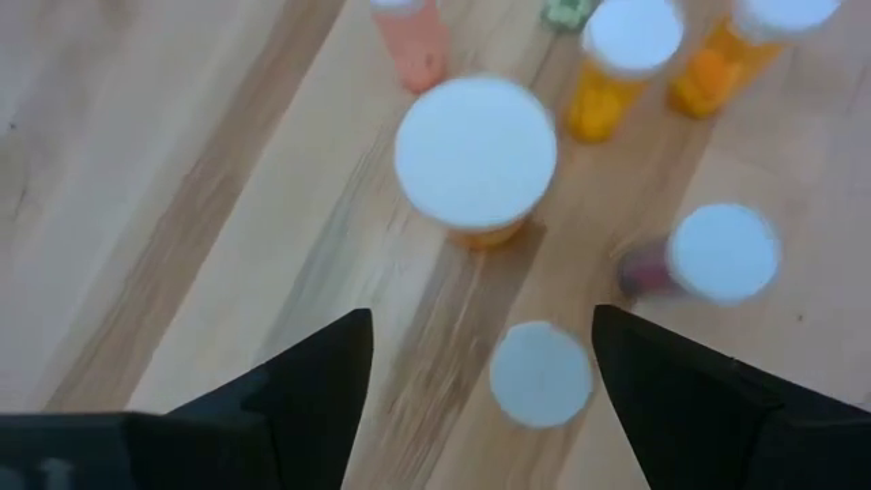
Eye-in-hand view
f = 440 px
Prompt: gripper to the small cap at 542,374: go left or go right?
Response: right

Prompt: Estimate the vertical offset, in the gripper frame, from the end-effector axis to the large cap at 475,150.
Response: 0.039 metres up

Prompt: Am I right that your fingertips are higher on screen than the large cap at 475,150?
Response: no

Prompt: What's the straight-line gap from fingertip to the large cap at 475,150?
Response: approx. 0.049 metres

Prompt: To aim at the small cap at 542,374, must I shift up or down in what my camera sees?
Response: down

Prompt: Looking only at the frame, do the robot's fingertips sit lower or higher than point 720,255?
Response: lower

